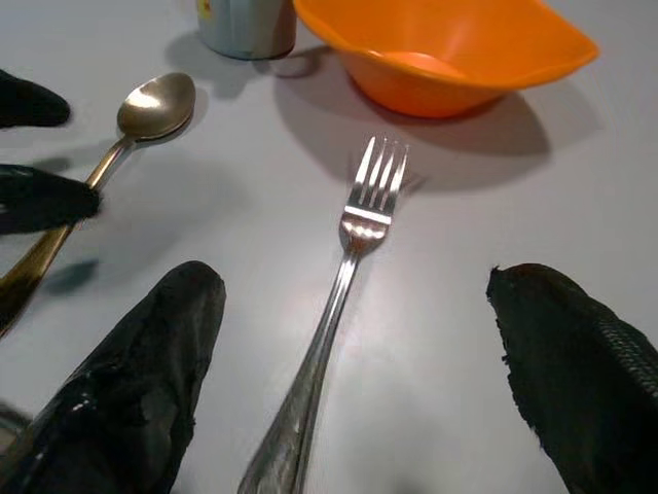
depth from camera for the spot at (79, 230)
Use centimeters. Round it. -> 20
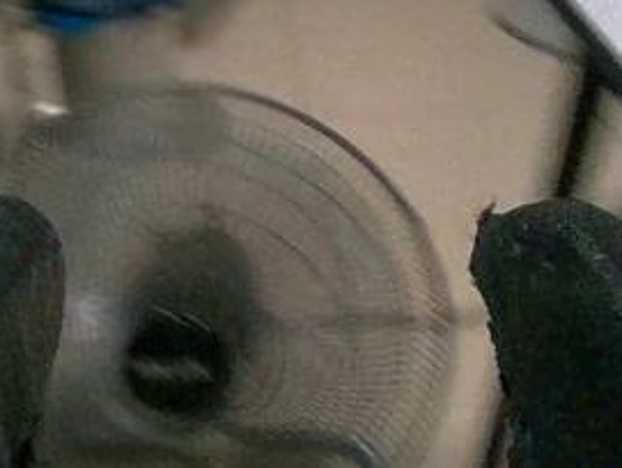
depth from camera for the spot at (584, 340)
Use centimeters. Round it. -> 8
